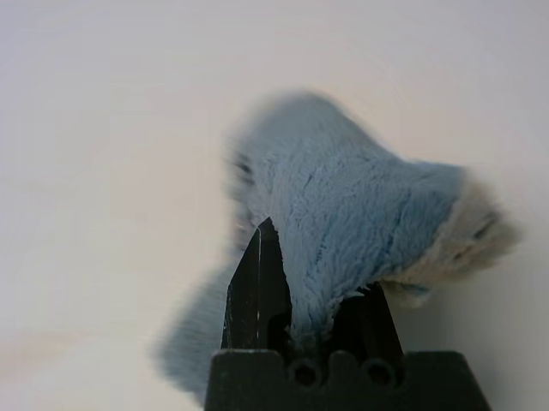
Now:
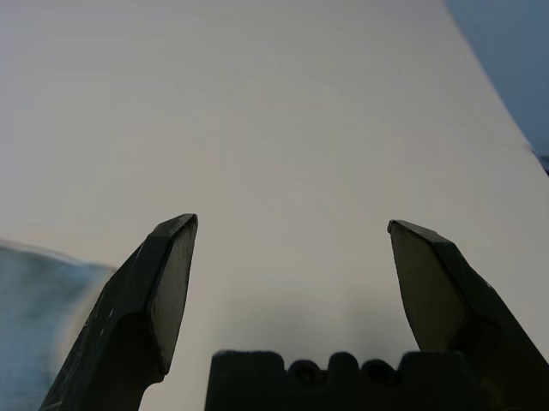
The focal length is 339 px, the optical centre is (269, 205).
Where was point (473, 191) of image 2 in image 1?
out of view
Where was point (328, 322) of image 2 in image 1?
out of view
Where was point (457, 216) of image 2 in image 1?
out of view
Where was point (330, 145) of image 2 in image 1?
out of view
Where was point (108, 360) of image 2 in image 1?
on the gripper
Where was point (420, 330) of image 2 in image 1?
on the gripper
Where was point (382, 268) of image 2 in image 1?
out of view
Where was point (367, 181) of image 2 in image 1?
out of view
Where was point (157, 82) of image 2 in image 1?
out of view
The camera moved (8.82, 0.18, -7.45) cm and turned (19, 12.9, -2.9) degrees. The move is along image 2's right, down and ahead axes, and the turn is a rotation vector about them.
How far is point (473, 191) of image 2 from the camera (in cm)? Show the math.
In image 1: out of view, so can't triangulate
Estimated depth ≈ 31.7 cm
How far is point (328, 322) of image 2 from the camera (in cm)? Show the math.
In image 1: out of view, so can't triangulate
Estimated depth ≈ 22.3 cm
